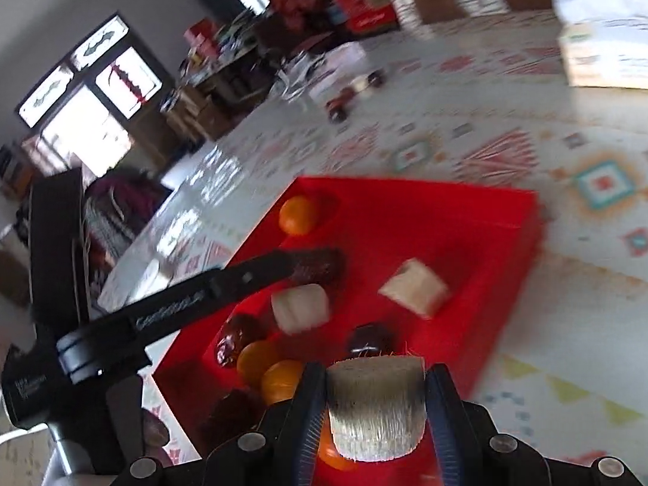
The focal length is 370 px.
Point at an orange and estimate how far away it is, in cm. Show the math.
Location: (299, 214)
Edges: (278, 215), (317, 215)
Span in the image = 317 − 278 = 39 px
Physical span ≈ 3.6 cm
Depth = focal length × physical span ÷ span in the image = 370 × 3.6 ÷ 39 = 34.2 cm
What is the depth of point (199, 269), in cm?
41.6
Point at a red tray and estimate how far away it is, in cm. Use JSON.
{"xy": [478, 235], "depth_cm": 23.7}
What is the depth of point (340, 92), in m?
0.517
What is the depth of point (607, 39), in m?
0.223
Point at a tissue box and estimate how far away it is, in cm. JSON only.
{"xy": [634, 52], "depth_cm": 21.3}
